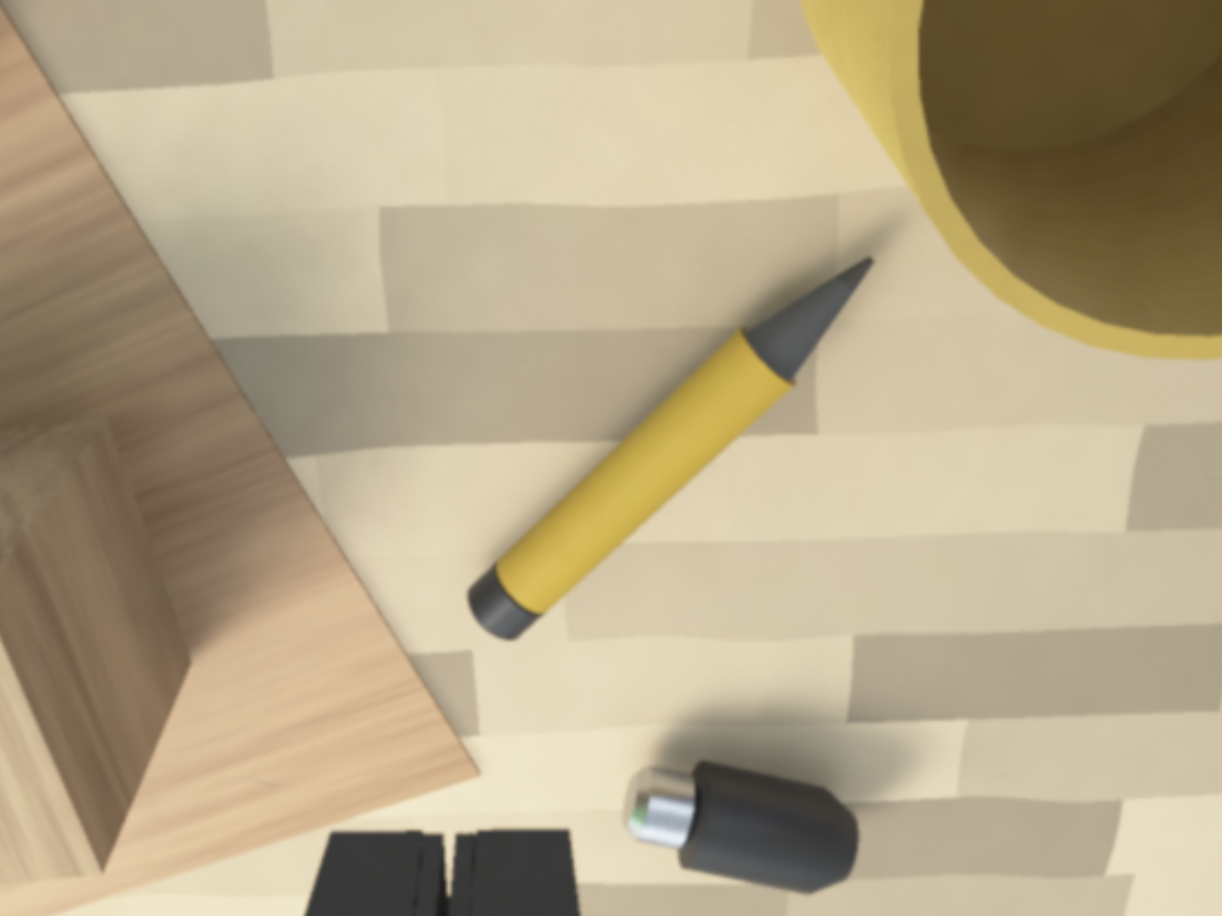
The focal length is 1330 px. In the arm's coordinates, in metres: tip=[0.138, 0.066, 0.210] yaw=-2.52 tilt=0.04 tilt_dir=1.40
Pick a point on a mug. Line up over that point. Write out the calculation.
Mug: at (1185, 116)
Going straight down, the gripper lands at: (522, 304)
Error right in the picture ≈ 0.104 m
Error up in the picture ≈ 0.036 m
Picture right, in the arm's axes = (cos(yaw), sin(yaw)) = (cos(-2.52), sin(-2.52)) = (-0.813, -0.582)
Picture up, in the arm's axes = (-sin(yaw), cos(yaw)) = (0.582, -0.813)
Move = error right × picture right + error up × picture up = 0.104 × (-0.813, -0.582) + 0.036 × (0.582, -0.813) = (-0.064, -0.090) m
Target = tip + move = (0.138, 0.066) + (-0.064, -0.090) = (0.074, -0.024) m
Distance to move = √((-0.064)² + (-0.090)²) = 0.110 m
Lined up to begin with (within 0.02 m)? 0.110 ≥ 0.02, so no
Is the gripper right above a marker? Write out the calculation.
Marker: at (657, 460)
Going straight down, the gripper lands at: (522, 304)
Error right in the picture ≈ 0.023 m
Error up in the picture ≈ -0.024 m
Picture right, in the arm's axes = (cos(yaw), sin(yaw)) = (cos(-2.52), sin(-2.52)) = (-0.813, -0.582)
Picture up, in the arm's axes = (-sin(yaw), cos(yaw)) = (0.582, -0.813)
Move = error right × picture right + error up × picture up = 0.023 × (-0.813, -0.582) + (-0.024) × (0.582, -0.813) = (-0.033, 0.006) m
Target = tip + move = (0.138, 0.066) + (-0.033, 0.006) = (0.105, 0.072) m
Distance to move = √((-0.033)² + 0.006²) = 0.034 m
Lined up (within 0.02 m)? 0.034 ≥ 0.02, so no
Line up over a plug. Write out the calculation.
Plug: at (744, 826)
Going straight down, the gripper lands at: (522, 304)
Error right in the picture ≈ 0.043 m
Error up in the picture ≈ -0.105 m
Picture right, in the arm's axes = (cos(yaw), sin(yaw)) = (cos(-2.52), sin(-2.52)) = (-0.813, -0.582)
Picture up, in the arm's axes = (-sin(yaw), cos(yaw)) = (0.582, -0.813)
Move = error right × picture right + error up × picture up = 0.043 × (-0.813, -0.582) + (-0.105) × (0.582, -0.813) = (-0.096, 0.060) m
Target = tip + move = (0.138, 0.066) + (-0.096, 0.060) = (0.042, 0.126) m
Distance to move = √((-0.096)² + 0.060²) = 0.113 m
Lined up to begin with (within 0.02 m)? 0.113 ≥ 0.02, so no
